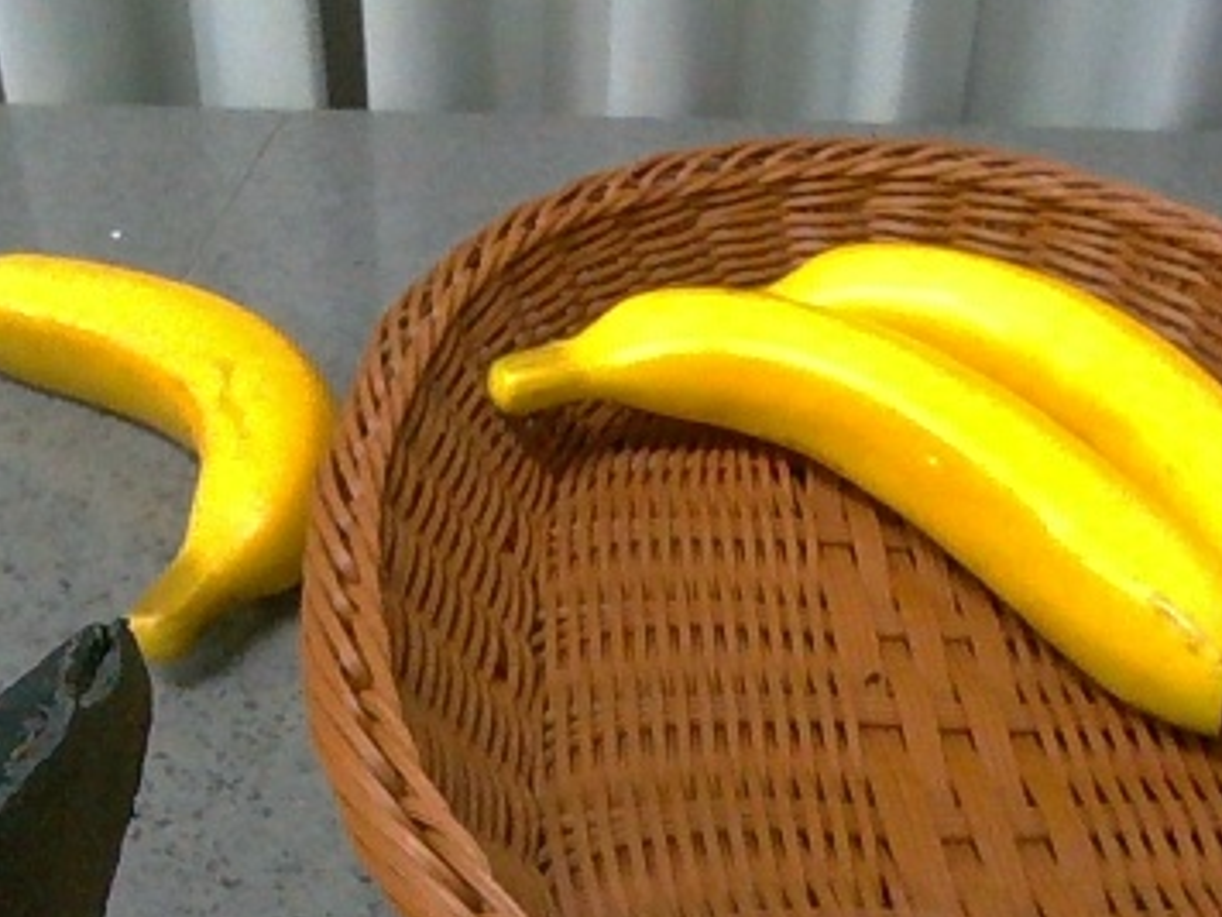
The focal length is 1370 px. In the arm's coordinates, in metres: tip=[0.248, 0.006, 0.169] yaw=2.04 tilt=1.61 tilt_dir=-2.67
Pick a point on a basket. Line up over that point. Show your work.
Basket: at (787, 856)
Where the gripper would land: below the image
Offset right in the image ≈ 0.035 m
Offset up in the image ≈ 0.110 m
Image right, in the arm's axes = (cos(yaw), sin(yaw)) = (cos(2.04), sin(2.04)) = (-0.452, 0.892)
Image up, in the arm's axes = (-sin(yaw), cos(yaw)) = (-0.892, -0.452)
Move = offset right × image right + offset up × image up = 0.035 × (-0.452, 0.892) + 0.110 × (-0.892, -0.452) = (-0.114, -0.018) m
Target = tip + move = (0.248, 0.006) + (-0.114, -0.018) = (0.134, -0.012) m
Distance to move = √((-0.114)² + (-0.018)²) = 0.115 m
Lined up already (within 0.02 m)? 0.115 ≥ 0.02, so no
